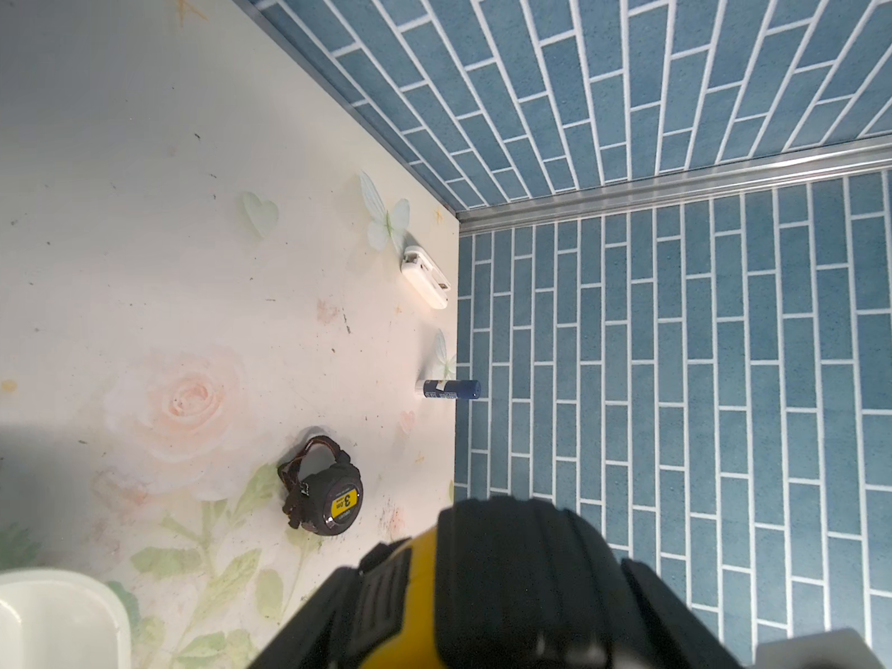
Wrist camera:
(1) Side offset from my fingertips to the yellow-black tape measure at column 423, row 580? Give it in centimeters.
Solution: Left by 1.3 centimeters.
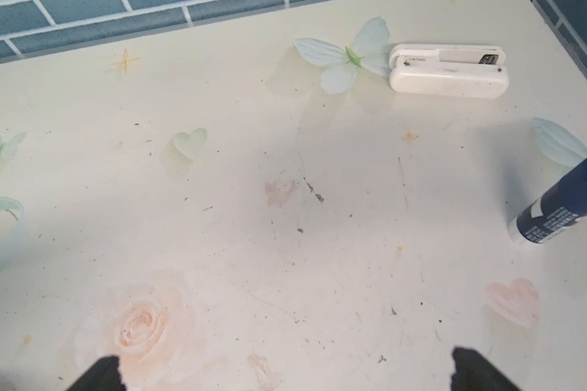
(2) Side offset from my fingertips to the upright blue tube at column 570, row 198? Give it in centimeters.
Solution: Right by 18.2 centimeters.
